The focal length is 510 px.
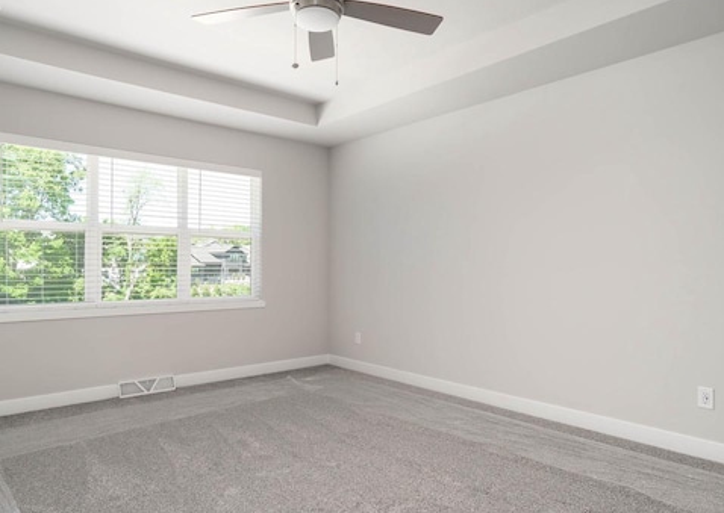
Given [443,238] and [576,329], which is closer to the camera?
[576,329]

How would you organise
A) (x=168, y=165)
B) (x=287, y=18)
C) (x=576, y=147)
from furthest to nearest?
(x=168, y=165)
(x=576, y=147)
(x=287, y=18)

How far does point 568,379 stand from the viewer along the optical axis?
3816 millimetres

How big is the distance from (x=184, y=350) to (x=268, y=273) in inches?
45.2

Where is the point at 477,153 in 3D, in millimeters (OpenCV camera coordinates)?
(955, -867, 4362)

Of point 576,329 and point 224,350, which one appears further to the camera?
point 224,350

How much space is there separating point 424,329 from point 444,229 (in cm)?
93

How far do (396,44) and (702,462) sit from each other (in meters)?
3.18

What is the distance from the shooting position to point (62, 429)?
11.0ft

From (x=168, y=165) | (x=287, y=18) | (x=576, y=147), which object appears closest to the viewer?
(x=287, y=18)

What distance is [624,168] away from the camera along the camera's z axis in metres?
3.52

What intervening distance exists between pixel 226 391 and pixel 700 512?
10.9ft

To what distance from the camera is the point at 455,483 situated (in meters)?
2.73

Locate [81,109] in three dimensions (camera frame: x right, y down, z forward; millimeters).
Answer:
(-2301, -1202, 3955)

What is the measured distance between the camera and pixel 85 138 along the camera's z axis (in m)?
3.99

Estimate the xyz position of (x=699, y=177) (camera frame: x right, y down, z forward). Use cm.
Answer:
(198, -47, 322)

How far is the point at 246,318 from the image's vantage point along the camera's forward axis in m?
5.05

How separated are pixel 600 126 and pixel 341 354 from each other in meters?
3.36

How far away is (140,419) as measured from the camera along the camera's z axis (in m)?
3.59

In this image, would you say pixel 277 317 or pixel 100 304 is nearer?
pixel 100 304

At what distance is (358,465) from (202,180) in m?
3.05

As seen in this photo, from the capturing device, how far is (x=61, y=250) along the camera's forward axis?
3.90 metres

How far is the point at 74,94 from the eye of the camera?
152 inches
